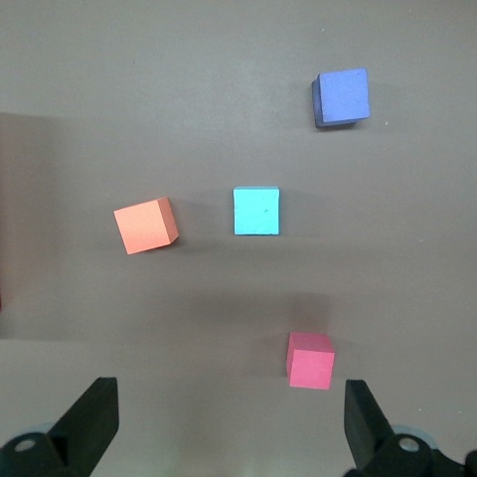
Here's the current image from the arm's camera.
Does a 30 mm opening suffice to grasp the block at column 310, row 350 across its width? nope
